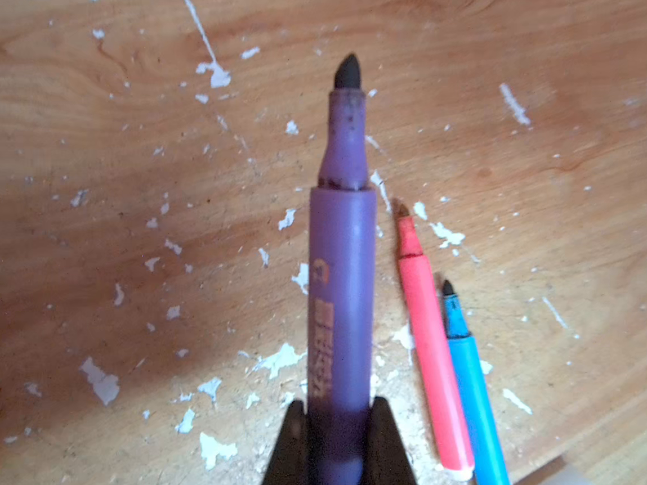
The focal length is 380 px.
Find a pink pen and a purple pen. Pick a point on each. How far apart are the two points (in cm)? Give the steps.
Pink pen: pixel (417, 278), depth ≈ 18.9 cm
Purple pen: pixel (342, 198), depth ≈ 7.9 cm
Gap across the image ≈ 5.4 cm
Depth gap = 18.9 - 7.9 = 11.0 cm
Distance = √(gap across the image² + depth gap²) = √(5.4² + 11.0²) = 12.3 cm
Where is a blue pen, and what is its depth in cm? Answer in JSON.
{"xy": [492, 477], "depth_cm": 18.0}
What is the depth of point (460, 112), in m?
0.22
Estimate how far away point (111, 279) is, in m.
0.17
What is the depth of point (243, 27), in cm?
20.1
